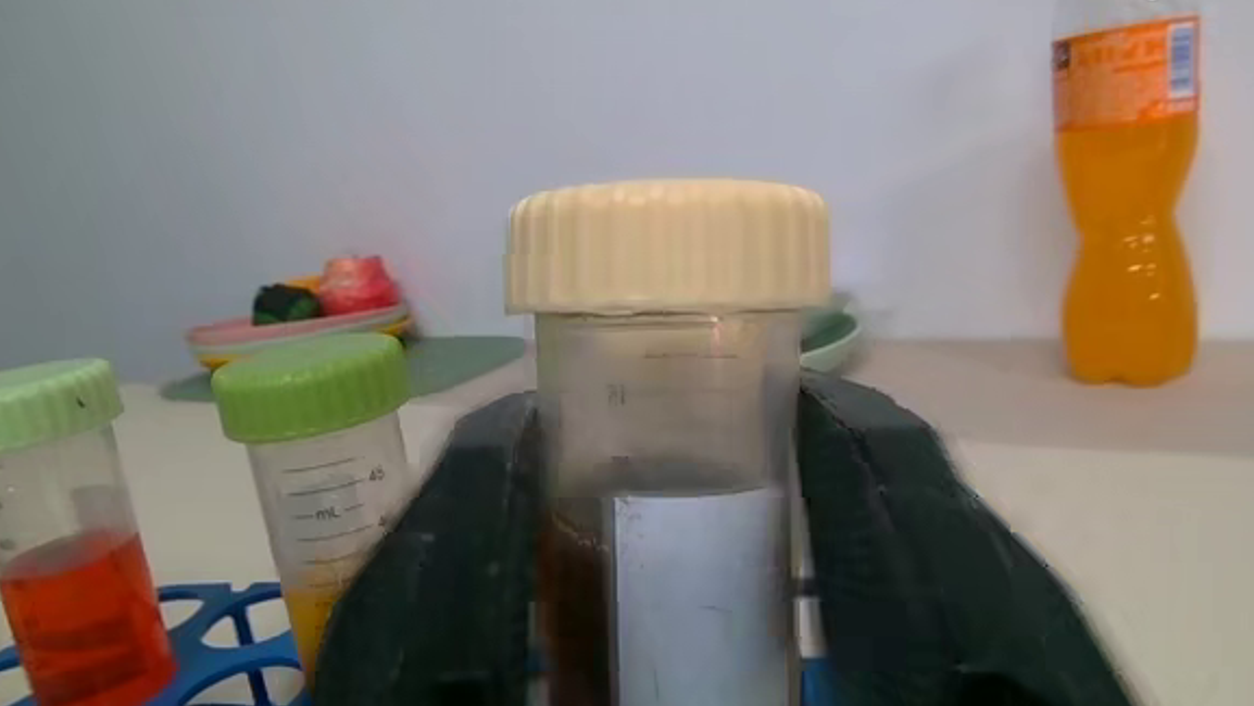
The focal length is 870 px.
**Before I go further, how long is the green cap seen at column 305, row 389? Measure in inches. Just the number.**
1.2

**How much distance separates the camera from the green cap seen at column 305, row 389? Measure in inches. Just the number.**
5.6

